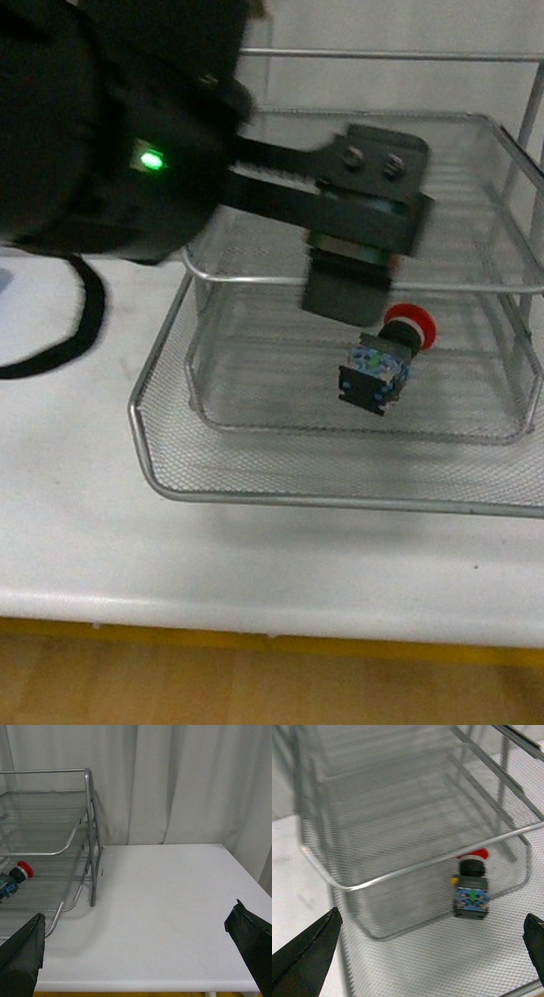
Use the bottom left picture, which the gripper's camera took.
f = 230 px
How far does the arm still need to advance before the fingertips are even with the rack at (92, 867)? (in centimeters) Number only.
35.3
How far is the button at (9, 881) beyond where the jaws currently end, along the gripper axis? (in centimeters) Number only.
24.1
How far is the rack at (92, 867) laterally from where the fingertips are? (in centimeters) Number only. Count right as positive.
-4.7
right shift needed to reach the button at (9, 881)? (yes/no)
No
